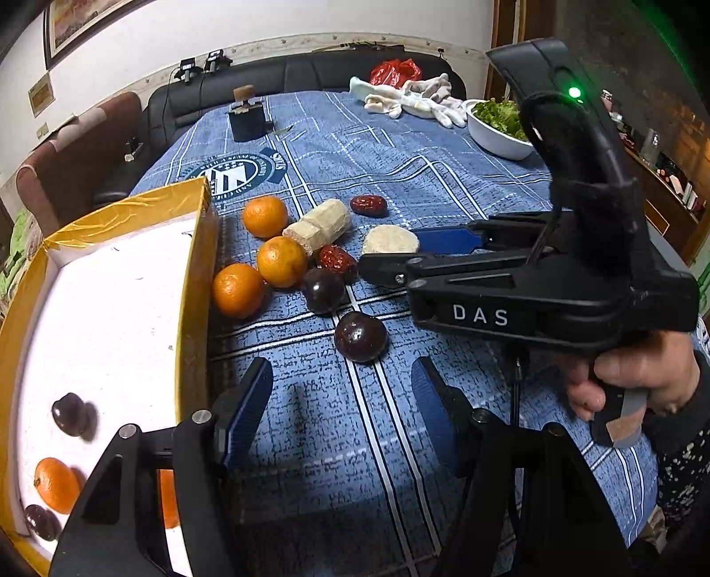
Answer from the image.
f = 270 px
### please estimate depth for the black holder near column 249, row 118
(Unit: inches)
13.3 in

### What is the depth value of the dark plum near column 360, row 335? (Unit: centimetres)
13.7 cm

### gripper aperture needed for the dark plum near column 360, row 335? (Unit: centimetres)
2.8 cm

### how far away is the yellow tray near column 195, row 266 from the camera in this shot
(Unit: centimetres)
13.8 cm

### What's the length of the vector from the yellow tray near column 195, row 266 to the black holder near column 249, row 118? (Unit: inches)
12.8 in

